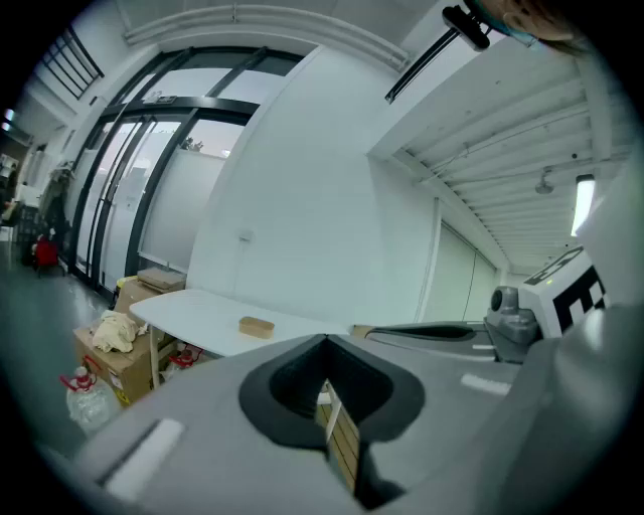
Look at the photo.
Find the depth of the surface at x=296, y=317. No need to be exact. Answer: 1.0 m
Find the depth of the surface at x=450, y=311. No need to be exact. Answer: 2.0 m
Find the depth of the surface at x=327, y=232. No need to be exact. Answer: 1.2 m
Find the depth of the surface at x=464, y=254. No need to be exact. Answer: 2.1 m
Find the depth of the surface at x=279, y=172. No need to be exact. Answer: 1.1 m
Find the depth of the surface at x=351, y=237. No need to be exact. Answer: 1.3 m
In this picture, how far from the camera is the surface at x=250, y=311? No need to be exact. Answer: 0.9 m
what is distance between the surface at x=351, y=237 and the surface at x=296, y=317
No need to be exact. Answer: 0.8 m
